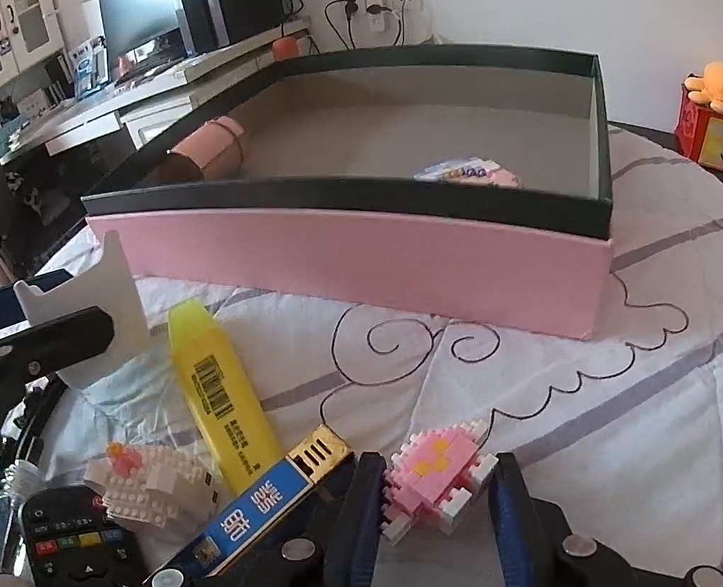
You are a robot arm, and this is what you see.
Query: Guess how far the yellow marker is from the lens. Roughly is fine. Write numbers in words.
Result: Fifteen centimetres.
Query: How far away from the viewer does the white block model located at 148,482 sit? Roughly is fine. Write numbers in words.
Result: Eleven centimetres.
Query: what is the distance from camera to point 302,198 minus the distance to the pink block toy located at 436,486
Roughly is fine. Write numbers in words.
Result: Seven centimetres.
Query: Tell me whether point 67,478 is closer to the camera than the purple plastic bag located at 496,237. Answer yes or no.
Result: Not in the image.
